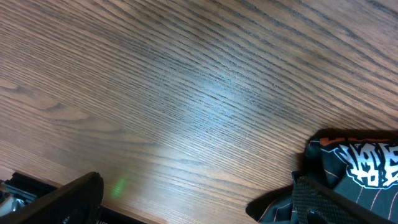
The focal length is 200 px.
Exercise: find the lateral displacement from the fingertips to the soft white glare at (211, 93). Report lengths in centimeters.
Right: 0.9 cm.
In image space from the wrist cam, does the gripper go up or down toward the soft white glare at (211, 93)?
Up.
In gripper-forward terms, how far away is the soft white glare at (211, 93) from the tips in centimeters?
6.2 cm.
